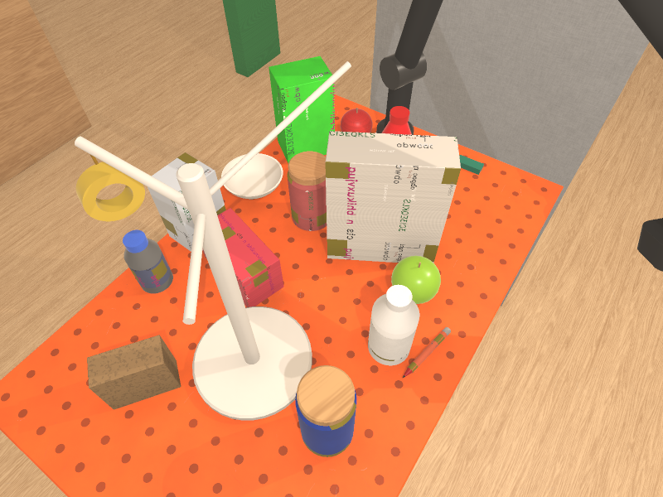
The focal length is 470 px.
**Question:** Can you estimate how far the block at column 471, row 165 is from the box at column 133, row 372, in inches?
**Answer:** 25.3 inches.

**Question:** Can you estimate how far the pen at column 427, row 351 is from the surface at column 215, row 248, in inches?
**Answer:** 13.6 inches.

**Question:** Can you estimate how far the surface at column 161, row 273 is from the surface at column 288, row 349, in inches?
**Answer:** 8.6 inches.

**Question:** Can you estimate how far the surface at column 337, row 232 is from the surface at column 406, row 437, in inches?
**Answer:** 11.4 inches.

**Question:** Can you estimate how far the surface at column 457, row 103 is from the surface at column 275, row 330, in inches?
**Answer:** 28.5 inches.

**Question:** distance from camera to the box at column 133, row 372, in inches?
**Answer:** 21.6 inches.

